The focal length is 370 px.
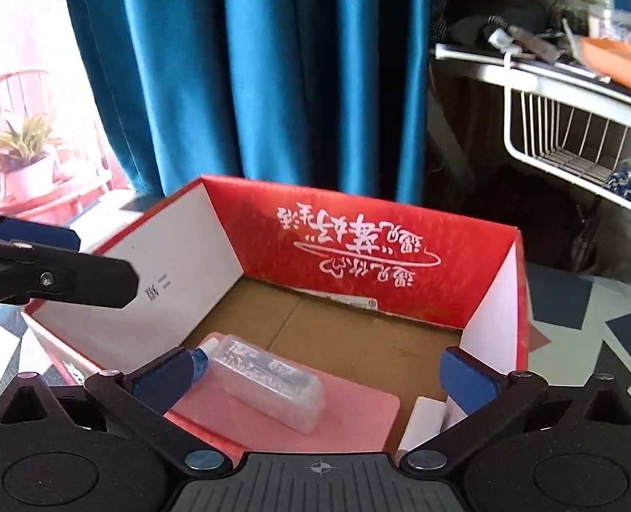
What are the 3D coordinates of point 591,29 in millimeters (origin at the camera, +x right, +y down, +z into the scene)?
(387, -321, 352)

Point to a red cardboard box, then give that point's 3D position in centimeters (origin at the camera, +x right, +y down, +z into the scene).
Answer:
[349, 230], at (2.9, -2.2, 32.1)

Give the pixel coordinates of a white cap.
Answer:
[209, 345]

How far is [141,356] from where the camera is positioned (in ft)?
0.93

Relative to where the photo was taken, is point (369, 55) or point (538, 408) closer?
point (538, 408)

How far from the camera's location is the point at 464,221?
0.896 ft

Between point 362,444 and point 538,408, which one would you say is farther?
point 362,444

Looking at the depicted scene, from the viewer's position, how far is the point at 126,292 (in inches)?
6.01

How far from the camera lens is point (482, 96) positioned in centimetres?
68.9

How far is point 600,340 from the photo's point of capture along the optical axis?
1.029ft

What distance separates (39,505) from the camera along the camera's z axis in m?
0.04

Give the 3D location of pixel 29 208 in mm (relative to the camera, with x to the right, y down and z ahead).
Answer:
(-734, -126, 762)

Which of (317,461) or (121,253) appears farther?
(121,253)

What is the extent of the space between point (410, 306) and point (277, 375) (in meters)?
0.15

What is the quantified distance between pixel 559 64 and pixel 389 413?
385 millimetres

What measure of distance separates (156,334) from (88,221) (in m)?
0.39

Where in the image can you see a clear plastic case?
(269, 377)

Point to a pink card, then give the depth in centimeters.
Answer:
(360, 413), 25.7 centimeters

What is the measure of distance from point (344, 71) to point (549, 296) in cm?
35.6

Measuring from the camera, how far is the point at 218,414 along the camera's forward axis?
0.26 metres

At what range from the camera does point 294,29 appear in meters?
0.38
